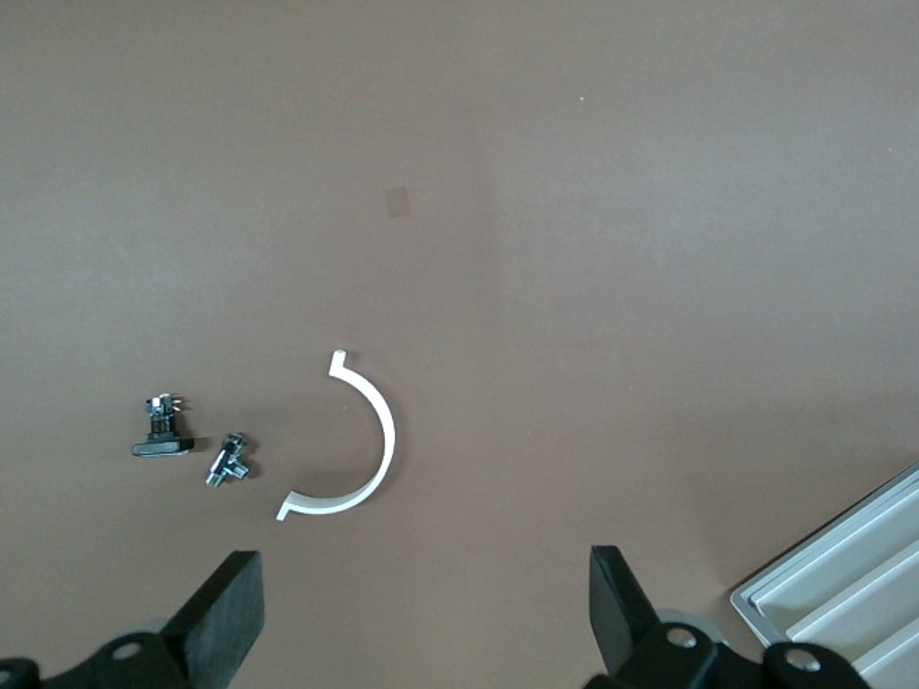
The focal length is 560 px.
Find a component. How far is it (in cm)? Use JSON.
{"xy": [164, 441], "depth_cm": 59.6}
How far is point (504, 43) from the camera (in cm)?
56.1
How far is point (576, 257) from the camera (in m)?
0.58
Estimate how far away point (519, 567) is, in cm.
62.2
